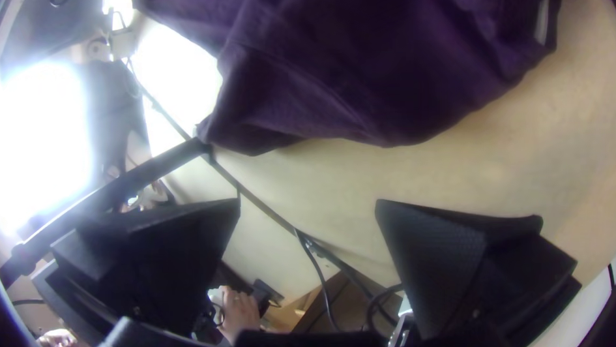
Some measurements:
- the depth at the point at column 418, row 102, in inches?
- Around 4.8 inches.
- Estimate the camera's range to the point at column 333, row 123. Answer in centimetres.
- Around 14.2 centimetres.
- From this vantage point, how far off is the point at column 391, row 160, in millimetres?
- Close to 165 millimetres.
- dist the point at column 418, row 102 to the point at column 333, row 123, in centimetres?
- Approximately 5.7 centimetres.
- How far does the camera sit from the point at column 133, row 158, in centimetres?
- It's 141.5 centimetres away.
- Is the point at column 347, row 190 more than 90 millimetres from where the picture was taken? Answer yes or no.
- yes
